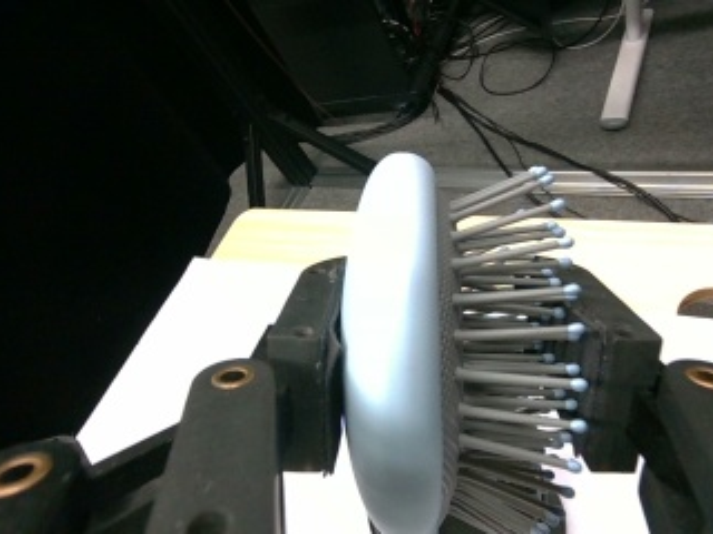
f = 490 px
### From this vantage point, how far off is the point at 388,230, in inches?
3.2 inches

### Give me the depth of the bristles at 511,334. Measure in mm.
84 millimetres

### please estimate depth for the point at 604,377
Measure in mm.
72 millimetres

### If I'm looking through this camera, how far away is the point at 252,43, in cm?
139.5 centimetres

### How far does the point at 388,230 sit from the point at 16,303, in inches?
50.6 inches

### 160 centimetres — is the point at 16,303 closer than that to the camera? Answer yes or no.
yes

